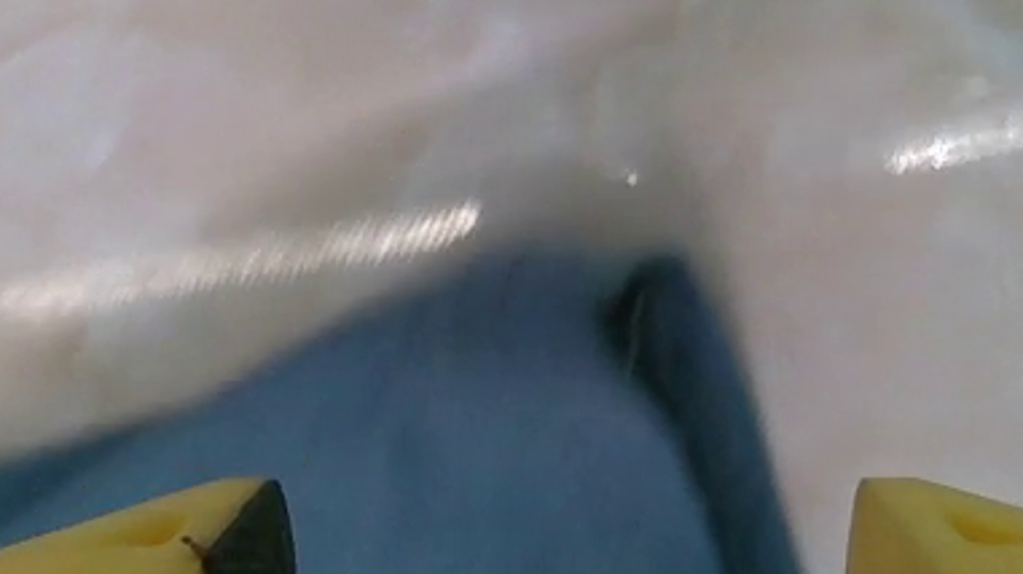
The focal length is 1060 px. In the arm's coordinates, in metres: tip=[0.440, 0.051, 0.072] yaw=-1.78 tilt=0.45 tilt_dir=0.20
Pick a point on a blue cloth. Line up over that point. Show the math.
Blue cloth: at (516, 457)
Going straight down, the gripper lands at: (641, 365)
Error right in the image ~ -0.018 m
Error up in the image ~ -0.015 m
Image right, in the arm's axes = (cos(yaw), sin(yaw)) = (cos(-1.78), sin(-1.78)) = (-0.208, -0.978)
Image up, in the arm's axes = (-sin(yaw), cos(yaw)) = (0.978, -0.208)
Move = error right * image right + error up * image up = -0.018 * (-0.208, -0.978) + (-0.015) * (0.978, -0.208) = (-0.011, 0.021) m
Target = tip + move = (0.440, 0.051) + (-0.011, 0.021) = (0.429, 0.072) m
Distance to move = sqrt((-0.011)**2 + 0.021**2) = 0.024 m
Lined up to begin with (within 0.02 m)? 0.024 >= 0.02, so no
